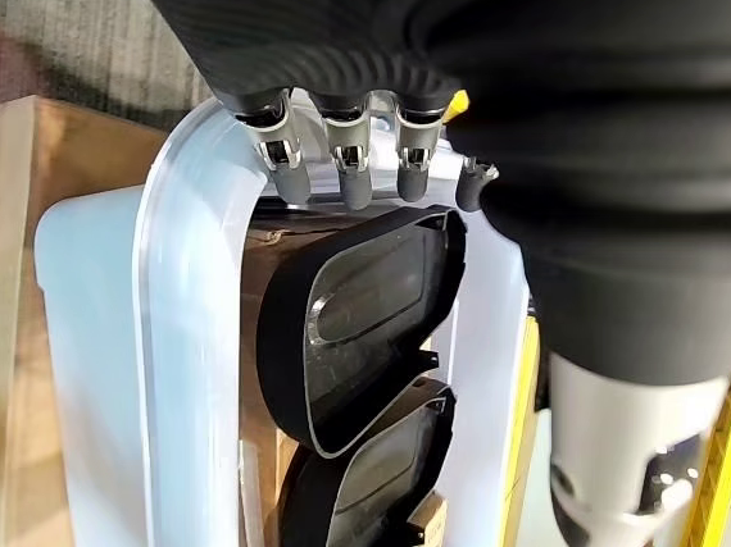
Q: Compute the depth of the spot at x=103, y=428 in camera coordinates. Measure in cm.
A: 25.0 centimetres.
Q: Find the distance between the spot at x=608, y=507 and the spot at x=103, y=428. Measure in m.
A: 0.278 metres.
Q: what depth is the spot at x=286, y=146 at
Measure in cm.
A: 13.5 centimetres.
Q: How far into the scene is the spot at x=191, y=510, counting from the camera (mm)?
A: 145 millimetres.
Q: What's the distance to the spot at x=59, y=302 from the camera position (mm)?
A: 270 millimetres.
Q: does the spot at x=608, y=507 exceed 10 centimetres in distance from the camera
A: No.
